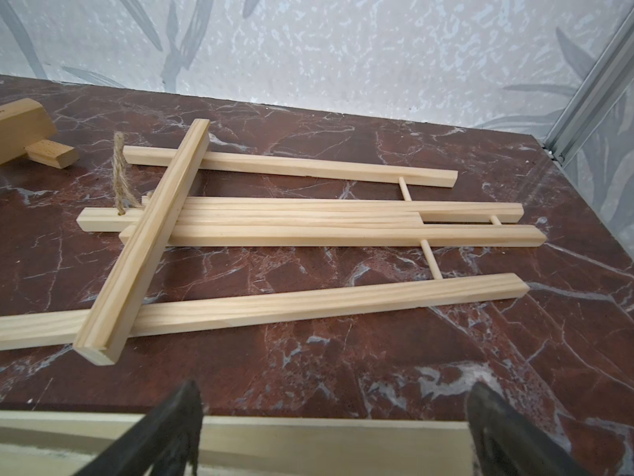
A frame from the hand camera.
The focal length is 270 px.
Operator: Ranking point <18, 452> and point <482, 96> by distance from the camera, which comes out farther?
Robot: point <482, 96>
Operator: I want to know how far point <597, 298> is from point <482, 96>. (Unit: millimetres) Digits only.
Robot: 300
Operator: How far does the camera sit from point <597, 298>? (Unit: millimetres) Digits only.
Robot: 201
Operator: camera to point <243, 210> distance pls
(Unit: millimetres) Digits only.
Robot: 230
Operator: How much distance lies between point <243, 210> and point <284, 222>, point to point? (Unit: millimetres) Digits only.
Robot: 36
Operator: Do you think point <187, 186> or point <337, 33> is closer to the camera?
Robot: point <187, 186>
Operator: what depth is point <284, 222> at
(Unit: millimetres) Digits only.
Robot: 223
